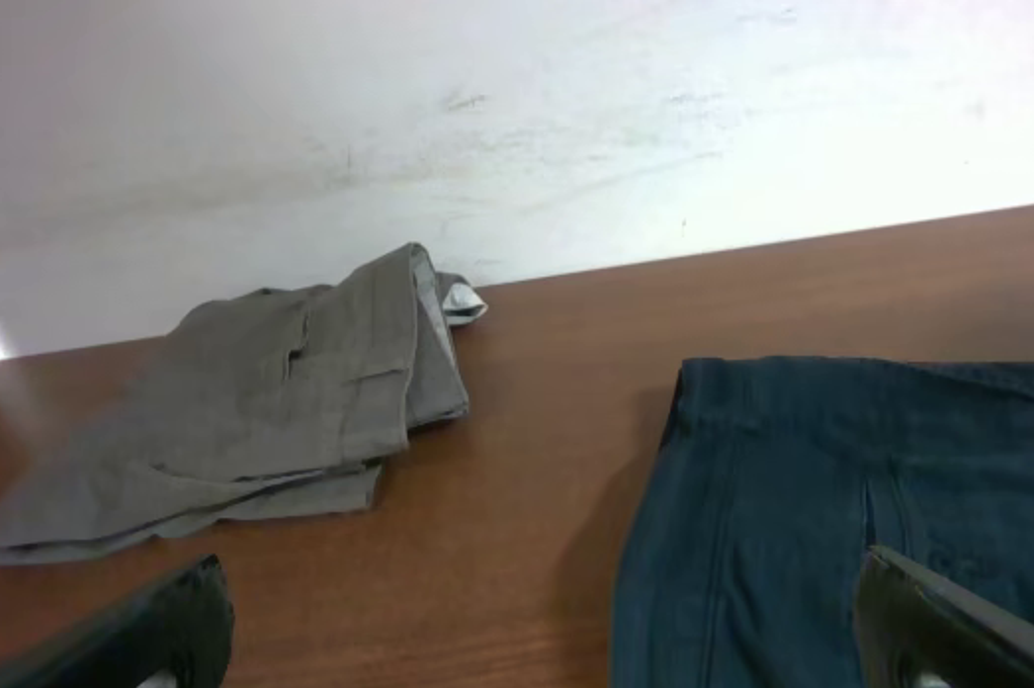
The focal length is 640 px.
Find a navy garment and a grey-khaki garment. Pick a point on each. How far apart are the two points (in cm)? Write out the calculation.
Navy garment: at (993, 467), depth ≈ 30.7 cm
Grey-khaki garment: at (287, 386), depth ≈ 43.0 cm
Difference across the image ≈ 39.1 cm
Depth difference = 43.0 − 30.7 = 12.3 cm
Total distance = √(difference across the image² + depth difference²) = √(39.1² + 12.3²) = 41.0 cm
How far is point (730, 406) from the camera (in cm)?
36.9
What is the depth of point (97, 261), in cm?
60.3
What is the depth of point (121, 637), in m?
0.071
